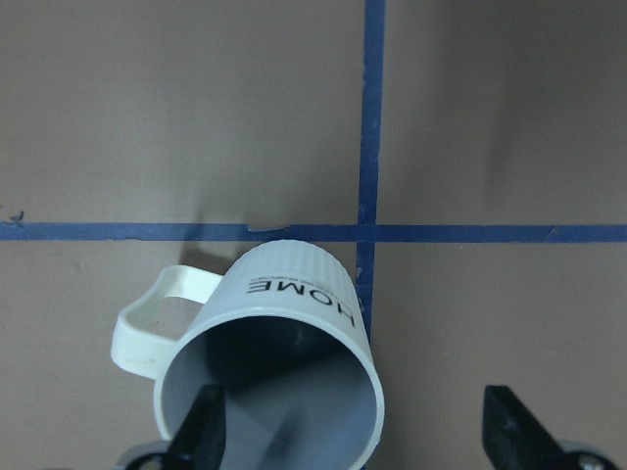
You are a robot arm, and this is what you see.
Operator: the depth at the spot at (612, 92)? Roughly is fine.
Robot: about 0.23 metres
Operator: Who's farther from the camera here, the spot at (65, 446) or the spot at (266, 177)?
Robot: the spot at (65, 446)
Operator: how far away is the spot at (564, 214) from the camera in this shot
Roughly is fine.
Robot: about 0.24 metres
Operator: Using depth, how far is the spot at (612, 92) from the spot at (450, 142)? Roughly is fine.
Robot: about 0.08 metres
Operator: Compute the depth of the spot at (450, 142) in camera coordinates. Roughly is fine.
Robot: about 0.23 metres
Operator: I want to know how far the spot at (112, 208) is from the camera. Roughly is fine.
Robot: about 0.24 metres
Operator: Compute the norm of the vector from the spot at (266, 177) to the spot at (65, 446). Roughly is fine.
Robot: about 0.22 metres
